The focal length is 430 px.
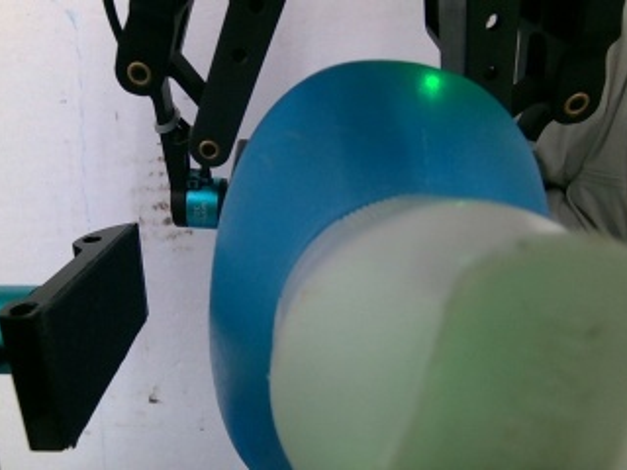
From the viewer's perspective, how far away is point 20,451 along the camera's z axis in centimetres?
30.8

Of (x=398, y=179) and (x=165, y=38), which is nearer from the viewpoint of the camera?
(x=398, y=179)

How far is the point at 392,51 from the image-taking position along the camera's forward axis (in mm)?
302

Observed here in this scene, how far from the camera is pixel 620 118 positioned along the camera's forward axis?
0.421 meters

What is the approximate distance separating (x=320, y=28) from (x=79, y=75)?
174 millimetres

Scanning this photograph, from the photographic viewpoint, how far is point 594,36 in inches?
4.01

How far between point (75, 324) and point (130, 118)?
24.7 cm

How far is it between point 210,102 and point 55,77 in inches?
10.26

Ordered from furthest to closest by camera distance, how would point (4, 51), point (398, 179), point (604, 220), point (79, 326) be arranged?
1. point (604, 220)
2. point (4, 51)
3. point (79, 326)
4. point (398, 179)

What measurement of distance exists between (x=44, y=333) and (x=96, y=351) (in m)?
0.021

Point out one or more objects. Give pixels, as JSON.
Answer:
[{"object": "cap", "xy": [473, 343]}]

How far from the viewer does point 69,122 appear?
0.291 metres

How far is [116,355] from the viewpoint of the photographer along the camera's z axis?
4.09 inches

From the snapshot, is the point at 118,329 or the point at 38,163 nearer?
the point at 118,329

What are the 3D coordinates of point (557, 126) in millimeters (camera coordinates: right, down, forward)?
(245, -110, 447)

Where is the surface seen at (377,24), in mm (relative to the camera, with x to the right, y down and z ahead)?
(44, -147, 300)

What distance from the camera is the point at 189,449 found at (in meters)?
0.316

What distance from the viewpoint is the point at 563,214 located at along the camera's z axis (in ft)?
1.596
